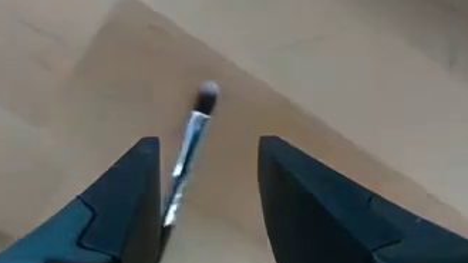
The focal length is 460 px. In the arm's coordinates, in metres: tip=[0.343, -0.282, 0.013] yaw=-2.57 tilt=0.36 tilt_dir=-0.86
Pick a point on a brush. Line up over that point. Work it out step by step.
Brush: pixel (206, 97)
Where the gripper would land: (215, 149)
Offset right in the picture ~ -0.002 m
Offset up in the picture ~ 0.014 m
Picture right, in the arm's axes = (cos(yaw), sin(yaw)) = (cos(-2.57), sin(-2.57)) = (-0.841, -0.541)
Picture up, in the arm's axes = (-sin(yaw), cos(yaw)) = (0.541, -0.841)
Move = offset right * picture right + offset up * picture up = -0.002 * (-0.841, -0.541) + 0.014 * (0.541, -0.841) = (0.009, -0.011) m
Target = tip + move = (0.343, -0.282) + (0.009, -0.011) = (0.352, -0.293) m
Distance to move = sqrt(0.009**2 + (-0.011)**2) = 0.014 m
Lined up before moving (within 0.02 m)? 0.014 < 0.02, so yes
